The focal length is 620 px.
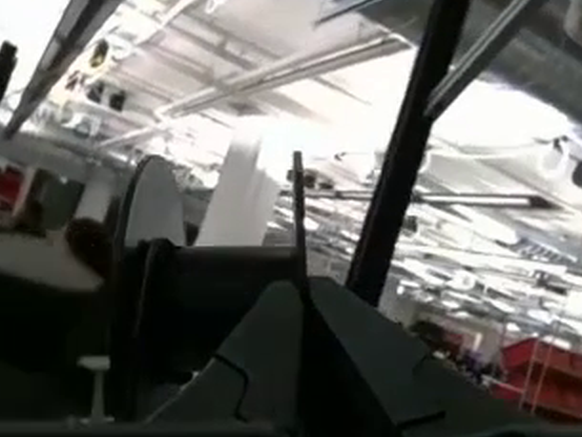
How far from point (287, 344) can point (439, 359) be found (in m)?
0.018

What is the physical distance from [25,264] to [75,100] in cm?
535.7

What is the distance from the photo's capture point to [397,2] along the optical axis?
282.6 centimetres

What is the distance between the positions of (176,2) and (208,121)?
1.780 meters

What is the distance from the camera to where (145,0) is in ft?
12.975

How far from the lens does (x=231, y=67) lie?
16.119ft

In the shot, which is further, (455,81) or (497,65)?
(497,65)

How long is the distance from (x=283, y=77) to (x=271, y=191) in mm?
1059

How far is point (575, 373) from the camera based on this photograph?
499.6 cm

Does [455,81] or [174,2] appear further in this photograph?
[174,2]

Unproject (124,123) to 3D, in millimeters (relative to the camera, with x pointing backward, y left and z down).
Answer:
(-5366, 1476, -846)

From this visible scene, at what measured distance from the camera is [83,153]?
17.203ft

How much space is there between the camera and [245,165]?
516.4 centimetres

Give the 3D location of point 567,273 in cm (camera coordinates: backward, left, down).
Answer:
(-490.3, -211.1, 42.1)

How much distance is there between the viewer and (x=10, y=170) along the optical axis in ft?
16.457

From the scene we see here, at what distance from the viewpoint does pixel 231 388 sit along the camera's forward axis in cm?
6.7

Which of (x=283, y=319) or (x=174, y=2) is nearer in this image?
(x=283, y=319)

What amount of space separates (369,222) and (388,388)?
64.9 cm

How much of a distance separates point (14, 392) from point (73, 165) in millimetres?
5301

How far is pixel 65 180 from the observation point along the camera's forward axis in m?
5.165

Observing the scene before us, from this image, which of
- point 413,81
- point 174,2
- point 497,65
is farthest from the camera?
point 174,2

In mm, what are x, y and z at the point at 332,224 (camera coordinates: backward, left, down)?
(-5444, -353, 46)

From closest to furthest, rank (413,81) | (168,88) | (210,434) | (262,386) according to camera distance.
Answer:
(210,434), (262,386), (413,81), (168,88)
